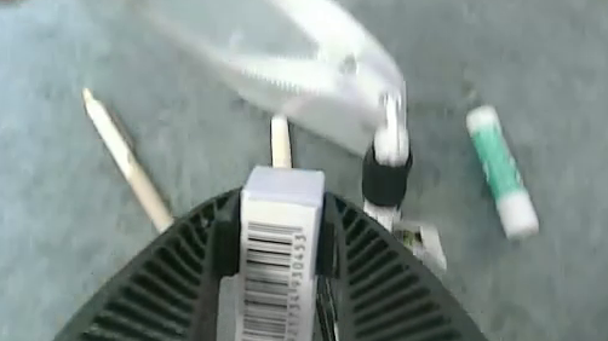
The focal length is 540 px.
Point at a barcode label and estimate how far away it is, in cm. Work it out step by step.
Pixel: (270, 249)
Opposite edges: (245, 283), (296, 288)
Size in the image = sqrt((296 - 245)**2 + (288 - 283)**2) = 51 px
Physical size ~ 1.2 cm
Depth = focal length * physical size / size in the image = 540 * 1.2 / 51 = 12.7 cm
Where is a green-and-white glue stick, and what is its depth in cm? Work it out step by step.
Pixel: (512, 197)
Opposite edges: (479, 108), (525, 236)
Size in the image = sqrt((525 - 479)**2 + (236 - 108)**2) = 136 px
Physical size ~ 8.7 cm
Depth = focal length * physical size / size in the image = 540 * 8.7 / 136 = 34.5 cm
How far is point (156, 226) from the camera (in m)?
0.339
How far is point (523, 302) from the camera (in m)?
0.315
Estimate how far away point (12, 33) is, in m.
0.429
